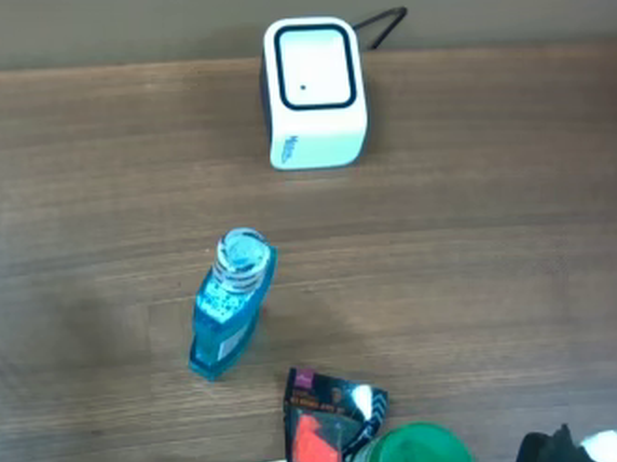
What's the depth of the surface at (174, 410) in this frame?
473 millimetres
Report the depth value at the surface at (276, 114).
560 millimetres
Which lies at the greater depth: the surface at (60, 224) or the surface at (239, 112)?
the surface at (239, 112)
Find the depth of the surface at (41, 263).
512 millimetres
Is the gap between the camera and the surface at (547, 278) smaller than 380 millimetres? Write 1 for yes and 0 for no.
0
What is the Euclidean distance between the surface at (60, 224) and the surface at (174, 410)?
204 millimetres
